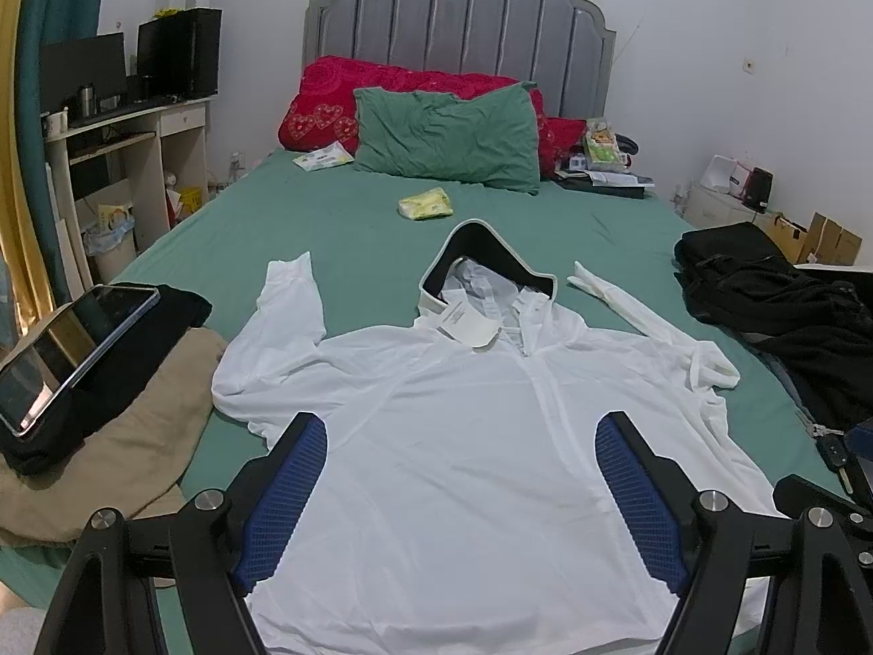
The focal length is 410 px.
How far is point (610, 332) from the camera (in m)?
0.595
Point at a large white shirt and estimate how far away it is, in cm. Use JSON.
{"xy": [460, 556], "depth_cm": 29.5}
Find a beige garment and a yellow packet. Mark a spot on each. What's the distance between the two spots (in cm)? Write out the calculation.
Beige garment: at (130, 466), depth ≈ 25.3 cm
Yellow packet: at (431, 203), depth ≈ 96.4 cm
Offset across the image ≈ 43.9 cm
Depth offset = 96.4 − 25.3 = 71.1 cm
Straight-line distance = √(offset across the image² + depth offset²) = √(43.9² + 71.1²) = 83.6 cm
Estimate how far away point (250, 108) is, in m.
1.710
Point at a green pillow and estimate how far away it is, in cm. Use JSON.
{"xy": [483, 140], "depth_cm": 123.0}
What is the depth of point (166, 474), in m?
0.284
